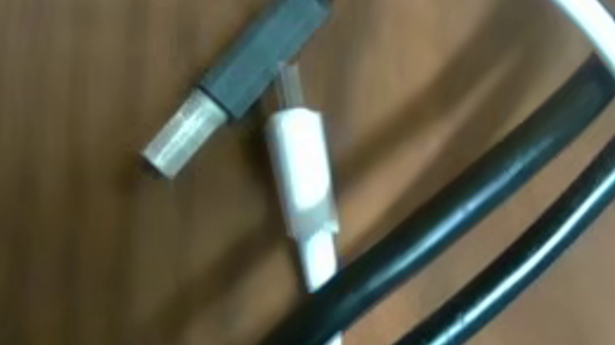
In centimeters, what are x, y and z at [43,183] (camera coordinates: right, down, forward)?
(-4.8, 0.2, 14.4)

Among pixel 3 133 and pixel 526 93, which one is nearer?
pixel 526 93

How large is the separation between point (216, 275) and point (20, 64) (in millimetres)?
63

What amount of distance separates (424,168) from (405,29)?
2.6cm

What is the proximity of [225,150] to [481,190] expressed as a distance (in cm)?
5.6

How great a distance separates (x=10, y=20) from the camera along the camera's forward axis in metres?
0.161

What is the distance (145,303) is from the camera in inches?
5.10

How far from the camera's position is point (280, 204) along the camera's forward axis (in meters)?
0.128

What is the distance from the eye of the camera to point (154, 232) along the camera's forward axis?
0.443ft

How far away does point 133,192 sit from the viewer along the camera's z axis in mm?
139

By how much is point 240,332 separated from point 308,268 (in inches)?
0.61

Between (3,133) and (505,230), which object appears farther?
(3,133)

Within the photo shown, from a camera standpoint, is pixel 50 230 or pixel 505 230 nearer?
pixel 505 230

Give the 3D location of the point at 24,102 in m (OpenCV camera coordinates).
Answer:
(-0.054, -0.013, 0.152)

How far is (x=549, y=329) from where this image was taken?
0.108m

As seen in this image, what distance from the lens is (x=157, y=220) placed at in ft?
0.445

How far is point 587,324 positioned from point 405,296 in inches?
1.06

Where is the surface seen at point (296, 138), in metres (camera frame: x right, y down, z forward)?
(-0.001, -0.005, 0.120)

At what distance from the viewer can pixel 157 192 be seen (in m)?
0.138

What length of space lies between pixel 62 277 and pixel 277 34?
5.6 cm

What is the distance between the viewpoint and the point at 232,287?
0.126 meters
